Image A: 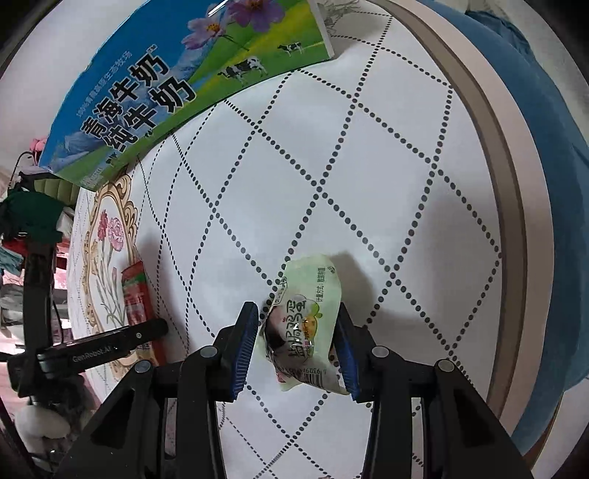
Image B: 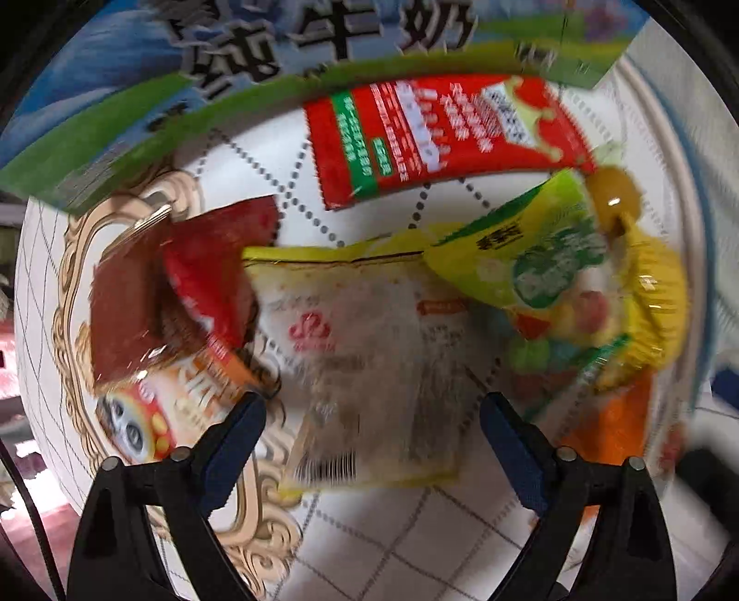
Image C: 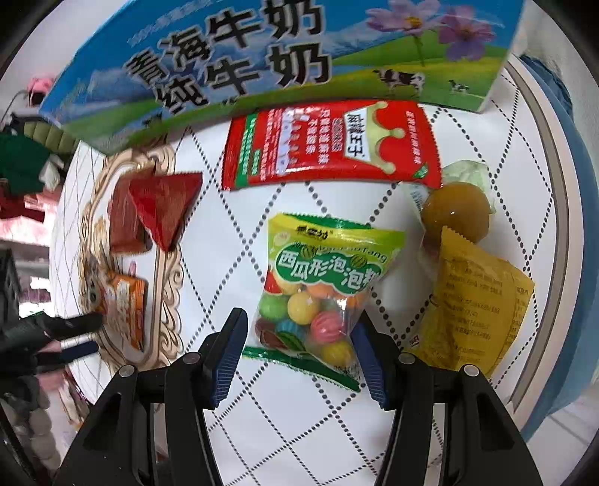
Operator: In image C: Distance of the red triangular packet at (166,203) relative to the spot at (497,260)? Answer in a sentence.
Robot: The vector from the spot at (497,260) to the red triangular packet at (166,203) has a length of 0.228 m.
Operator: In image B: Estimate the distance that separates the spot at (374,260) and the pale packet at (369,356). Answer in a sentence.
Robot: The estimated distance from the pale packet at (369,356) to the spot at (374,260) is 0.037 m.
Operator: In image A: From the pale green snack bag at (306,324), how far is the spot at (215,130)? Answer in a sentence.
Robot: The direct distance between the pale green snack bag at (306,324) and the spot at (215,130) works out to 0.166 m.
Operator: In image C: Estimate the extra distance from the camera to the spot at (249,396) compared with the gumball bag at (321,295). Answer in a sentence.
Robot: How much farther the spot at (249,396) is than the gumball bag at (321,295) from the camera: 0.067 m.
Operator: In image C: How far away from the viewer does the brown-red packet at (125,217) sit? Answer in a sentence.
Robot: The brown-red packet at (125,217) is at a depth of 0.159 m.
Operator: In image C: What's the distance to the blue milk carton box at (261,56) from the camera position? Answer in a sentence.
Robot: The depth of the blue milk carton box at (261,56) is 0.096 m.
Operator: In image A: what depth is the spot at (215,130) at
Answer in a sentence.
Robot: From where the picture was taken, the spot at (215,130) is about 0.165 m away.
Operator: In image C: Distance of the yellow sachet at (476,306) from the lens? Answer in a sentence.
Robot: The camera sees the yellow sachet at (476,306) at a depth of 0.092 m.
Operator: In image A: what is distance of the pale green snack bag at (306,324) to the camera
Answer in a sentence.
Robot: The distance from the camera to the pale green snack bag at (306,324) is 0.097 m.
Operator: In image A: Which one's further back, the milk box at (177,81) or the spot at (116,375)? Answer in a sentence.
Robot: Between the milk box at (177,81) and the spot at (116,375), the greater distance from the camera belongs to the spot at (116,375).
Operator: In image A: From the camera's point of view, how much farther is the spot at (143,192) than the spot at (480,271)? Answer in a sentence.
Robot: The spot at (143,192) is farther from the camera than the spot at (480,271) by 0.102 m.
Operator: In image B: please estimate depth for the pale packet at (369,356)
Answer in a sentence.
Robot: The camera is separated from the pale packet at (369,356) by 0.110 m.
